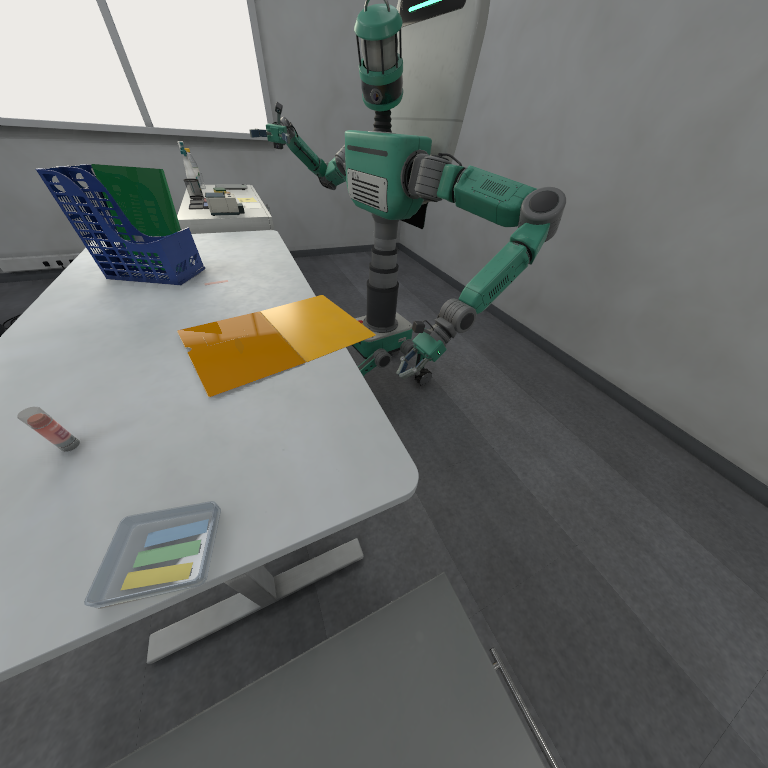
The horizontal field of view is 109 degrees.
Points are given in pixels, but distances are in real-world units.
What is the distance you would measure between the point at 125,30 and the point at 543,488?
3.969 metres

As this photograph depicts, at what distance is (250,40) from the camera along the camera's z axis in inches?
84.24

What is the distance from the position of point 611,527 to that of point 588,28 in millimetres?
2518

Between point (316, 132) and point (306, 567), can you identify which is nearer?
point (306, 567)

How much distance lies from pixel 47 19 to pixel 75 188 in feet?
8.040

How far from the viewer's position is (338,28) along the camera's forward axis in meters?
2.291

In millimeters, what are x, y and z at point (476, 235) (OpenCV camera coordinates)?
(843, -1353, 2464)

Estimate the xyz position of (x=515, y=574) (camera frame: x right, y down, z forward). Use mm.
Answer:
(493, 714, 1014)

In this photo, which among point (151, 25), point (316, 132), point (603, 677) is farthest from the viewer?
point (316, 132)

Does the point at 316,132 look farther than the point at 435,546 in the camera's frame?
Yes

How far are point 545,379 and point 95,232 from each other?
229.8cm

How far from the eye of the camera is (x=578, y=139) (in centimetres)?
159.3

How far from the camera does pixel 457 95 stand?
0.830m

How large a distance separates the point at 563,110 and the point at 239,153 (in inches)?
103.78

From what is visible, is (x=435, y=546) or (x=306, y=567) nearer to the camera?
(x=306, y=567)

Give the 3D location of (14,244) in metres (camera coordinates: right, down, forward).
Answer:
(-3.154, -1.191, 2.308)

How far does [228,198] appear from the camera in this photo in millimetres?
1424

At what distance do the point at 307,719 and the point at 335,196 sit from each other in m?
3.756

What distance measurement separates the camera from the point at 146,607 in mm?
325

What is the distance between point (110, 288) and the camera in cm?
90.1

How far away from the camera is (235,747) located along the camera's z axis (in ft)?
1.132

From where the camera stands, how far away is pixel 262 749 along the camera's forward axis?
1.132 ft

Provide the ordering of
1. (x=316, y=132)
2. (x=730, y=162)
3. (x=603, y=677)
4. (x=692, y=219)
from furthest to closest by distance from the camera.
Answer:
1. (x=316, y=132)
2. (x=692, y=219)
3. (x=730, y=162)
4. (x=603, y=677)
